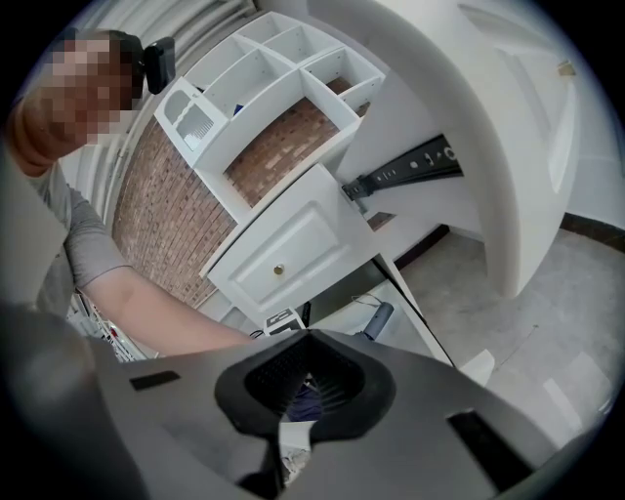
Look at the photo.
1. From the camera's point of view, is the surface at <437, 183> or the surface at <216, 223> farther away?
the surface at <216, 223>
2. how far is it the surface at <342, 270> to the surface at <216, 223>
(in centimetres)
103.1 centimeters
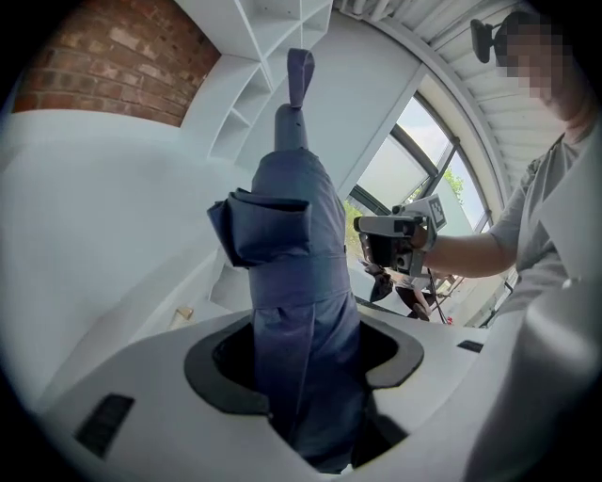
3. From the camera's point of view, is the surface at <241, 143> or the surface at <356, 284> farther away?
the surface at <356, 284>
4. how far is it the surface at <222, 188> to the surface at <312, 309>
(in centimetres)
40.8 centimeters
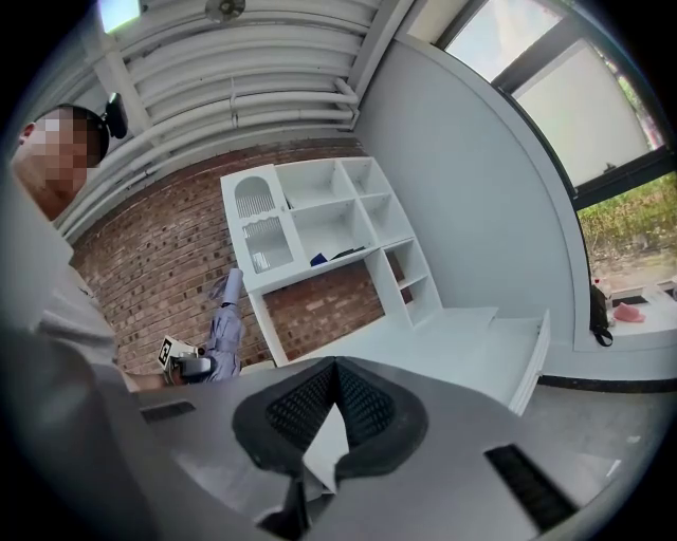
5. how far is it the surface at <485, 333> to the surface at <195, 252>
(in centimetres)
162.3 centimeters
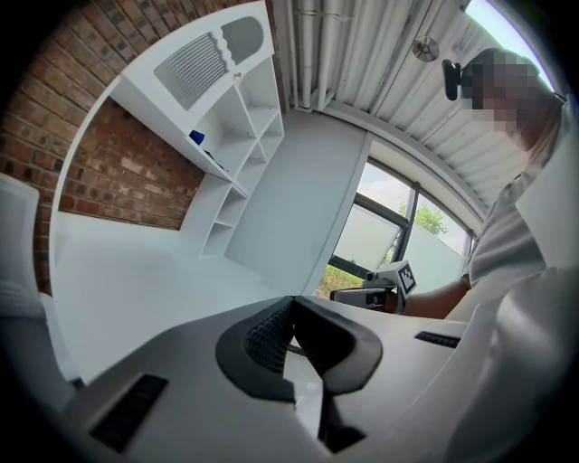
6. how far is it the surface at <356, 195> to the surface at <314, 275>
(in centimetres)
108.9 centimeters
